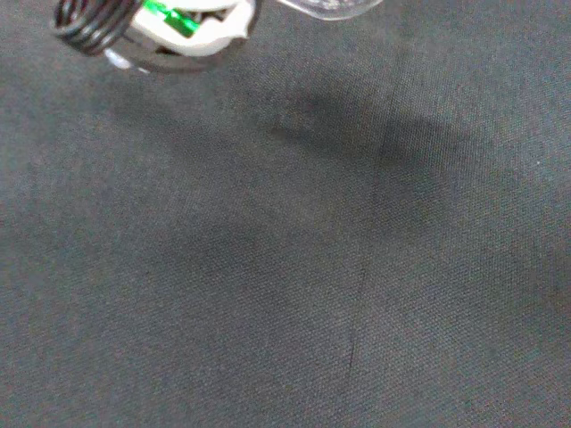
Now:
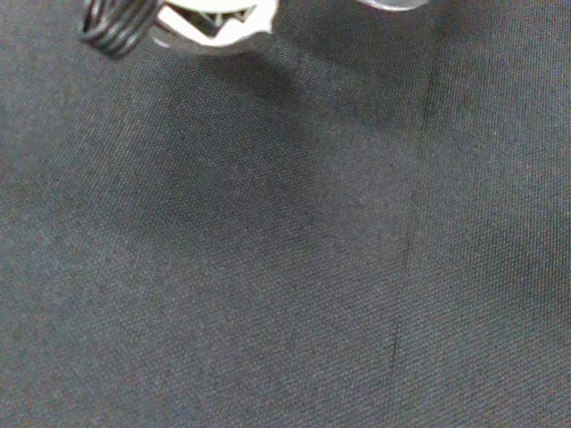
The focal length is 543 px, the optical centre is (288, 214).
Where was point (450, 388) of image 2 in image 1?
[396, 394]
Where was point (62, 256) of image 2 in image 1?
[77, 291]
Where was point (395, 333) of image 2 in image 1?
[352, 349]
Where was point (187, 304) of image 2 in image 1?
[180, 328]
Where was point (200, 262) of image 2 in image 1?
[190, 294]
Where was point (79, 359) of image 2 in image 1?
[92, 375]
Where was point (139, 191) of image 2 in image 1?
[140, 236]
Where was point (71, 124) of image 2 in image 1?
[85, 182]
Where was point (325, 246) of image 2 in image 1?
[294, 278]
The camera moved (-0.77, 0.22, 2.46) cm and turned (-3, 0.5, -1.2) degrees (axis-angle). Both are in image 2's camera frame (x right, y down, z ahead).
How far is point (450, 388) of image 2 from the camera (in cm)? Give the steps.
Match in image 1: (396, 394)
Lens distortion: small
With the camera's turn undone = (396, 394) rotated by (3, -0.5, 1.2) degrees = (386, 365)
Parallax in x = 386 - 450 = -64 px
Pixels from centre = 386 - 288 = 98 px
Depth = (focal length * move right - pixels from centre * move ahead) / parallax = (543 * (-0.77) - 98 * 2.46) / (-64) = (-418.11 - 241.08) / (-64) = -659.19 / (-64) = 10.3 cm
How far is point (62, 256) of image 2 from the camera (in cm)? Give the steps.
Match in image 1: (77, 291)
Lens distortion: small
With the camera's turn undone = (77, 291) rotated by (3, -0.5, 1.2) degrees = (72, 258)
Parallax in x = 72 - 62 = 10 px
Pixels from centre = 72 - 288 = -216 px
Depth = (focal length * move right - pixels from centre * move ahead) / parallax = (543 * (-0.77) - (-216) * 2.46) / 10 = (-418.11 - (-531.36)) / 10 = 113.25 / 10 = 11.3 cm
